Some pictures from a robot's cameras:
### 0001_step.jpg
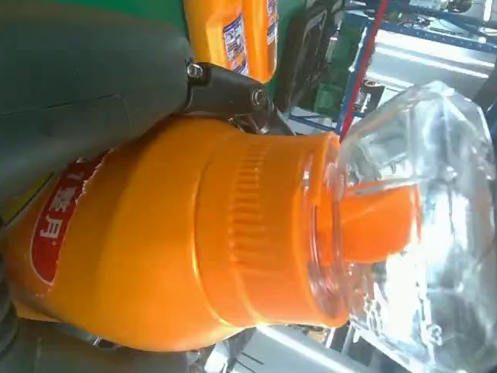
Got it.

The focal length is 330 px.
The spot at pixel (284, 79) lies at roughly 84.1 cm from the camera.
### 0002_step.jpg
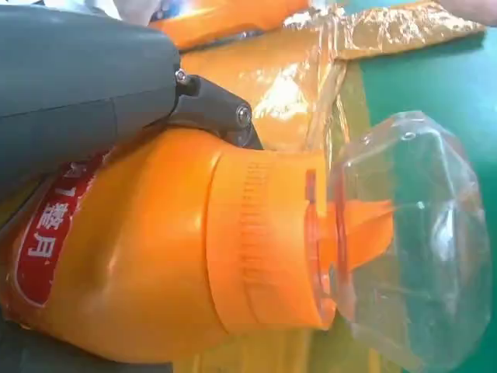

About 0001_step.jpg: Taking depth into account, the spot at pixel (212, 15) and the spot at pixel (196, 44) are 4.4 cm apart.
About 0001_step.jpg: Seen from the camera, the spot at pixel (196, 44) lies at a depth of 40.3 cm.
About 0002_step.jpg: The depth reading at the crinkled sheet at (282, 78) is 30.0 cm.
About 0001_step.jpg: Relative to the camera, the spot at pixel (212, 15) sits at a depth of 37.2 cm.
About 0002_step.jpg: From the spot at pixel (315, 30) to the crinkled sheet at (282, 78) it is 11.1 cm.
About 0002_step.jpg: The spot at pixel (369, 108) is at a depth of 23.7 cm.
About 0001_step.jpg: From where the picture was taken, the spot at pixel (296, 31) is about 77.1 cm away.
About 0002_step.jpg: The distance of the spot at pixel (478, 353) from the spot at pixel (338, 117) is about 15.9 cm.
